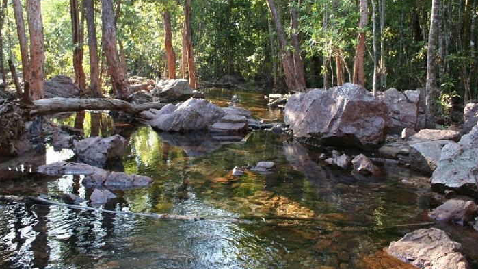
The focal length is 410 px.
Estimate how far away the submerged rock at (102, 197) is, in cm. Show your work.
Edge pixels: (90, 195), (116, 197)
Actual span ≈ 38.9 cm
Span in the image = √((116 − 90)² + (197 − 195)²) = 26 px
Depth = focal length × actual span / span in the image = 410 × 38.9 / 26 = 613.4 cm
